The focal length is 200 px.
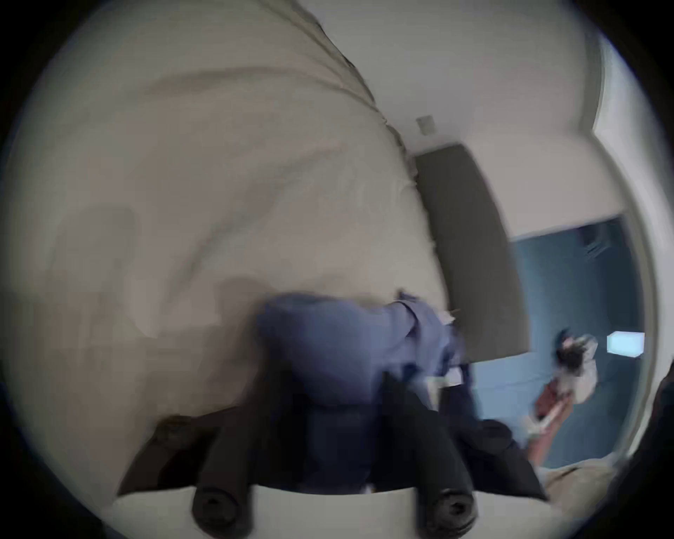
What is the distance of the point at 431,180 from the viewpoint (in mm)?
1244

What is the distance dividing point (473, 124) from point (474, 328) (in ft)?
4.520

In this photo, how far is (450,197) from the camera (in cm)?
114.4

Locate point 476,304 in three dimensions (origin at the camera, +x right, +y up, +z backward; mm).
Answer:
(777, -192, -929)

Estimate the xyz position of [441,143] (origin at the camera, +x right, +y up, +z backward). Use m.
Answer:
(0.789, 0.967, -1.186)

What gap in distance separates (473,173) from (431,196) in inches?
14.70

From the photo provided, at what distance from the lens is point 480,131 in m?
0.982

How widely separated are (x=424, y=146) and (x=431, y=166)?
0.172 meters

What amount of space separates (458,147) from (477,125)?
256 millimetres

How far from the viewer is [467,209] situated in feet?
3.501

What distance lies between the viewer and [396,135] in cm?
115.8

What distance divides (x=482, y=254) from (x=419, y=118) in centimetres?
97.6

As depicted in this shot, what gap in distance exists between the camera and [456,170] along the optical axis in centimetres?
115.5

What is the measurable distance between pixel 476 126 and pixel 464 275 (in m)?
1.106

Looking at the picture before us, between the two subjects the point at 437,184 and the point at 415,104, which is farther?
the point at 437,184

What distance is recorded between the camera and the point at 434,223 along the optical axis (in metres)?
1.173

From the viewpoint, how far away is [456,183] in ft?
3.733

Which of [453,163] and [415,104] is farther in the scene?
[453,163]

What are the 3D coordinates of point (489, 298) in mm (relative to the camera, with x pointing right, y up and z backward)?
(842, -158, -895)

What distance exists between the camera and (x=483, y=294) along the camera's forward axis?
36.16 inches
